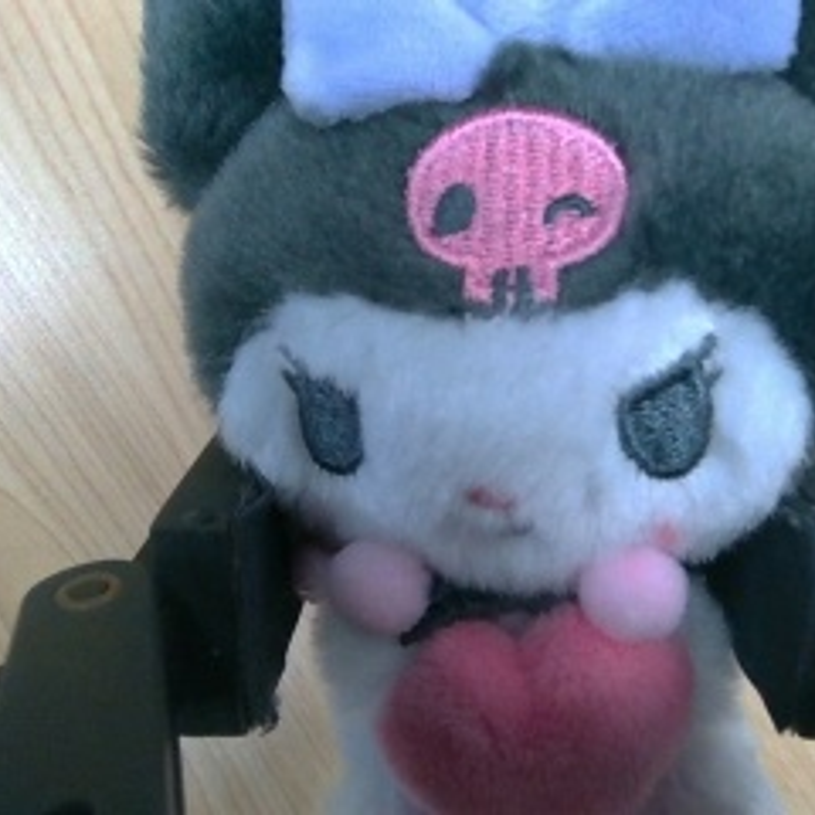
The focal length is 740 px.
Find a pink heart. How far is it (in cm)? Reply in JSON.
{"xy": [534, 721], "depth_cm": 7.0}
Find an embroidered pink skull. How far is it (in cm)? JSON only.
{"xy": [517, 178], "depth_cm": 6.1}
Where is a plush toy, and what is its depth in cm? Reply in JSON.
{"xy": [538, 269], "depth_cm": 6.3}
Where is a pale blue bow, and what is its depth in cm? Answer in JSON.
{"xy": [378, 52], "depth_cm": 6.1}
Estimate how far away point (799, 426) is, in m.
0.07
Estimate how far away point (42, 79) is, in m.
0.17
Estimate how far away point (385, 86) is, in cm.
6.2
